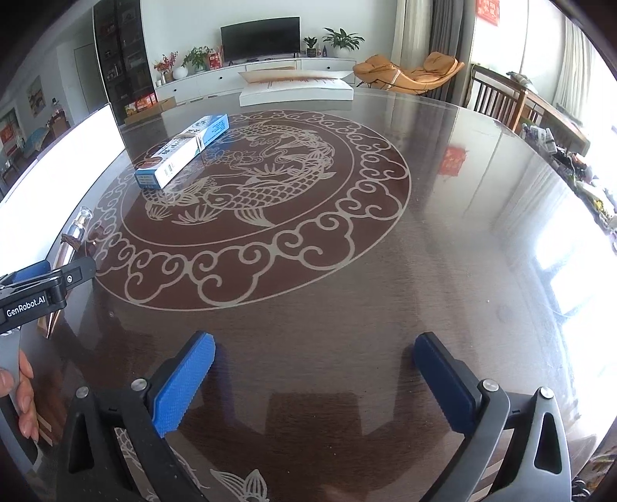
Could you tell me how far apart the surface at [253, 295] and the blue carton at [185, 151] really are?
19.9 centimeters.

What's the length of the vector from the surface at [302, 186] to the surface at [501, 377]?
21.0 centimeters.

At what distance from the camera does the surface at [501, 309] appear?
12.7 centimeters.

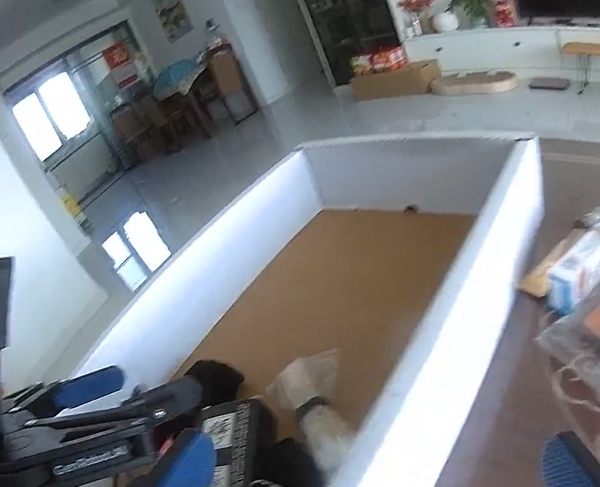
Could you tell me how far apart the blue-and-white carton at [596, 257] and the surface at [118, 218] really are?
388.1 centimeters.

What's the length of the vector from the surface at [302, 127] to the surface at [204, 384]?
297.0 centimeters.

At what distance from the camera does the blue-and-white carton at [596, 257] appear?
26.7 centimeters.

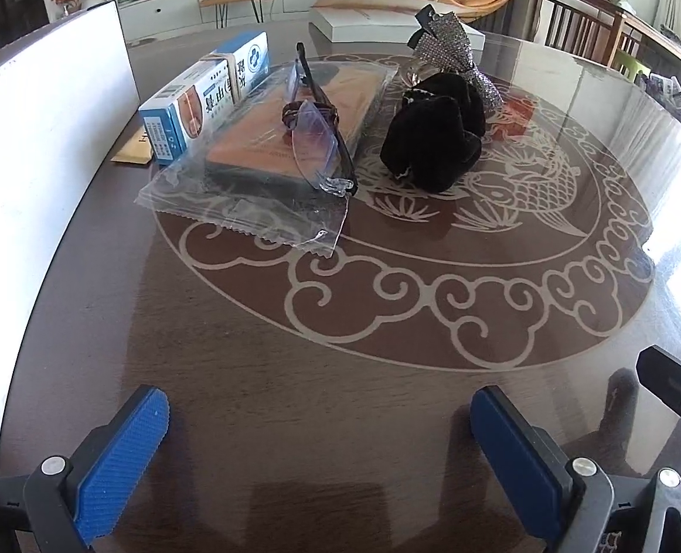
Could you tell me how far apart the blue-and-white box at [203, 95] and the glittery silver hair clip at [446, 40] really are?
16.2 centimeters.

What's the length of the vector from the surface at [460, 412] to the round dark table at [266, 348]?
7.4 centimeters.

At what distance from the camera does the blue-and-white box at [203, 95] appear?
19.0 centimeters.

